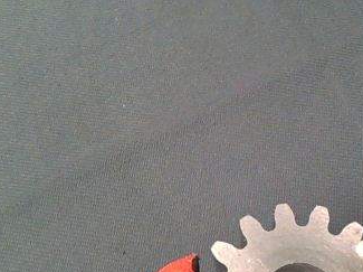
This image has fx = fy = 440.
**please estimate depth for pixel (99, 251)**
0.148m

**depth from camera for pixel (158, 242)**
0.145m

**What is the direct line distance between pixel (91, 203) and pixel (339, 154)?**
0.087m

